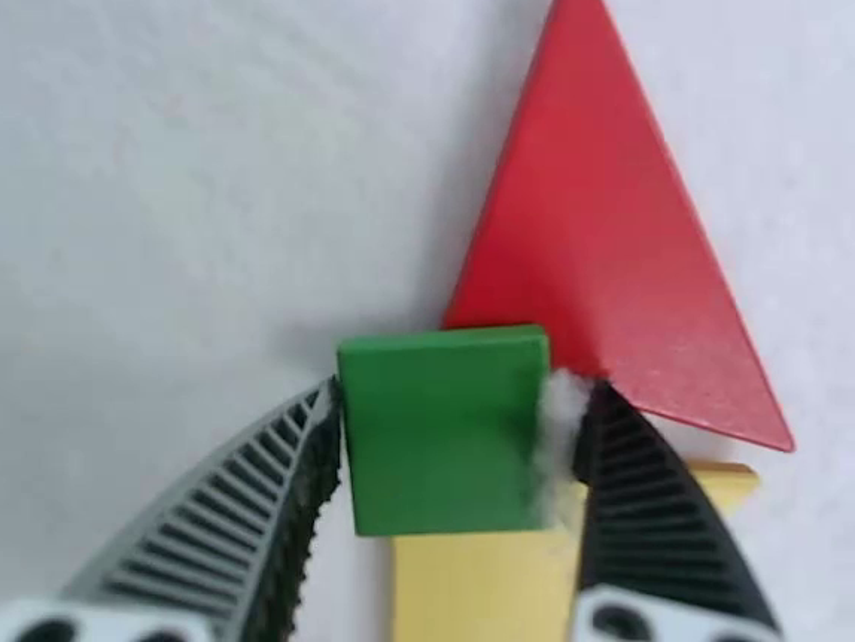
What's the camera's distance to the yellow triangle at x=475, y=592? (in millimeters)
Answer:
The yellow triangle at x=475, y=592 sits 143 millimeters from the camera.
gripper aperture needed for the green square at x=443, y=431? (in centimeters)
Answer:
The green square at x=443, y=431 is approximately 3.5 centimeters in width.
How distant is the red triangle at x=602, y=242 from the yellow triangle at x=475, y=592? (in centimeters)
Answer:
Straight-line distance, the yellow triangle at x=475, y=592 to the red triangle at x=602, y=242: 7.9 centimeters.
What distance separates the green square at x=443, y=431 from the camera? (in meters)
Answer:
The range from the camera to the green square at x=443, y=431 is 0.121 meters.
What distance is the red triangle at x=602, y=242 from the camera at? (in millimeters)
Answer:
Measured from the camera, the red triangle at x=602, y=242 is 118 millimeters away.
